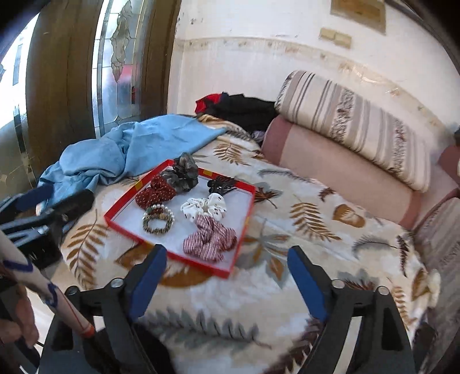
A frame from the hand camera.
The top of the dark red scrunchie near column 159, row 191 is 0.049 m above the bed.
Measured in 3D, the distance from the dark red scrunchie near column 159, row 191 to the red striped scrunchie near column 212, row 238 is 0.151 m.
